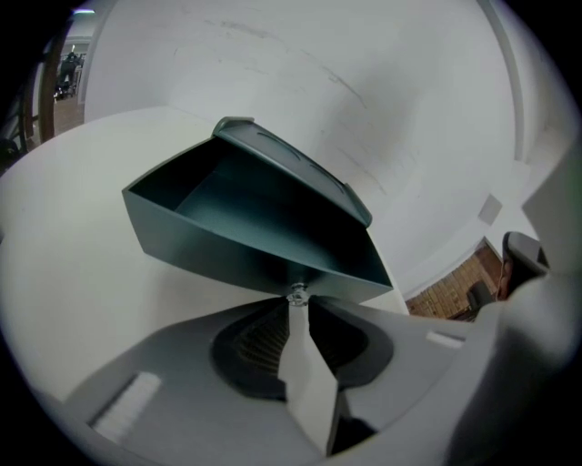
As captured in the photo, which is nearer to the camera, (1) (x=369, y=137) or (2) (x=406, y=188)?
(1) (x=369, y=137)

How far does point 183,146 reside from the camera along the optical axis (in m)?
0.164

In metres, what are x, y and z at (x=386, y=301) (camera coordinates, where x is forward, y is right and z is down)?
(0.271, 0.223, 0.168)

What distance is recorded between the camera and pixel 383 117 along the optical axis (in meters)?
0.296

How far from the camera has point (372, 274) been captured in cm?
17.0

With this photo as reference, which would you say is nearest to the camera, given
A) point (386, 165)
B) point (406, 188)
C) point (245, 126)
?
point (245, 126)

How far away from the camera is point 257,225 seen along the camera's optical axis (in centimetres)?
15.3

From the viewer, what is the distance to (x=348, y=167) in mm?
414

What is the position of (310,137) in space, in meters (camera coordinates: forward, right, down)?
(0.351, 0.051, -0.273)

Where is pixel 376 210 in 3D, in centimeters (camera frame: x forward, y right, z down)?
(54.4, 36.9, -9.2)

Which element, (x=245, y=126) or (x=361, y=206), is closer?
(x=245, y=126)

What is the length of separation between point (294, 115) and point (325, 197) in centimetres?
31.5

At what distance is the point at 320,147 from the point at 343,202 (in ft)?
0.937

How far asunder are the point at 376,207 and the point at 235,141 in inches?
23.17

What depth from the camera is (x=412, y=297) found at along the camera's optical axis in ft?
3.347

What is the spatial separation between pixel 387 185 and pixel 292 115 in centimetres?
42.4

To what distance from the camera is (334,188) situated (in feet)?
0.671

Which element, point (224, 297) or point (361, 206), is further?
point (361, 206)

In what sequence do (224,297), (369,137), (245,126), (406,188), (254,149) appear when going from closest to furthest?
(224,297) → (254,149) → (245,126) → (369,137) → (406,188)

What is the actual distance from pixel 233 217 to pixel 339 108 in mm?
406

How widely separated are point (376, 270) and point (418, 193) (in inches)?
23.32

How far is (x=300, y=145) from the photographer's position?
0.365 m

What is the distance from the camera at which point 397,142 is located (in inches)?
13.54
